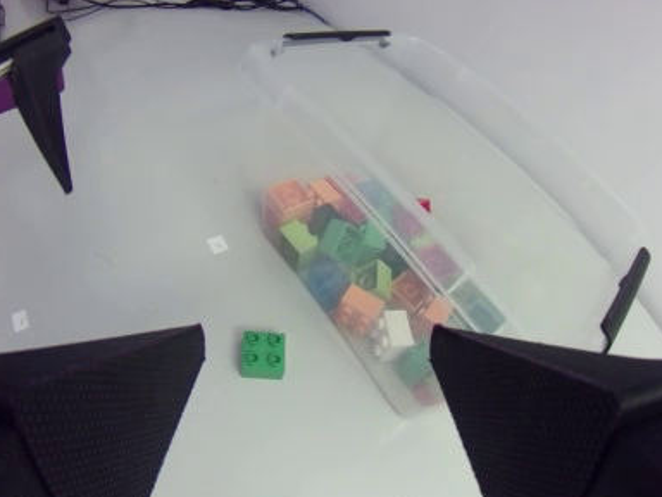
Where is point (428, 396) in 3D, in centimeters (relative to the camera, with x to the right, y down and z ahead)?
(6.4, 9.7, 24.1)

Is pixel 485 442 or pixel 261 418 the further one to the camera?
pixel 261 418

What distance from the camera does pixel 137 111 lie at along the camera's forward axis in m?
0.450

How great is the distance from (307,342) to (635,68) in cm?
51.8

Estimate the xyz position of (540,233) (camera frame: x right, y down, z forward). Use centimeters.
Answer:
(17.4, -1.1, 29.4)

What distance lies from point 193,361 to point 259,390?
190mm

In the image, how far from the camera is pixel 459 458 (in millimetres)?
274

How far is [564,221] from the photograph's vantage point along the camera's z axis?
0.274 m

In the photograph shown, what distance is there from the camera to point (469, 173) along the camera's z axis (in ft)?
1.088

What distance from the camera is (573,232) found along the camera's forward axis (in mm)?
270

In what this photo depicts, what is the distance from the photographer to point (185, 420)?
250 mm

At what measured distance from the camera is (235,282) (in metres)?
0.332

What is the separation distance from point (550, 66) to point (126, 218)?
575mm

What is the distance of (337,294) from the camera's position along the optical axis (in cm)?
29.6

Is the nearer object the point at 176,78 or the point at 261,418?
the point at 261,418

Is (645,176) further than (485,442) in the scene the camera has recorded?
Yes

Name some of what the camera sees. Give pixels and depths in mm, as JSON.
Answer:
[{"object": "green brick", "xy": [264, 354], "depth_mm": 277}]

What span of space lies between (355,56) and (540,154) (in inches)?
6.79
